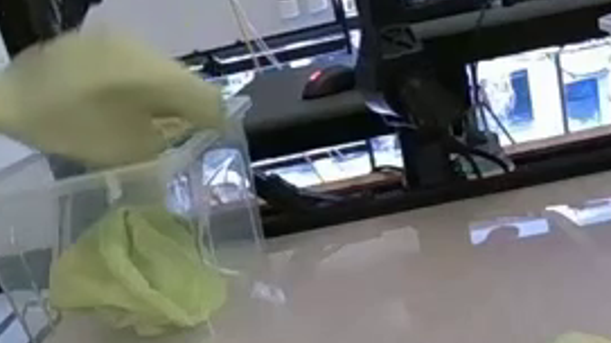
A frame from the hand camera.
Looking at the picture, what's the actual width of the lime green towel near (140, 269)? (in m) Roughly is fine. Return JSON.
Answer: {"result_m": 0.12}
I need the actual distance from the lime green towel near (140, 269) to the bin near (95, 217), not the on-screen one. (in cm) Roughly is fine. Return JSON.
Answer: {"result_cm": 5}
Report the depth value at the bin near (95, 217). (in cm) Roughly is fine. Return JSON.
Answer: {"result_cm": 52}
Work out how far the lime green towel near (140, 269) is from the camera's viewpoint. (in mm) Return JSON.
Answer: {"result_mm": 532}
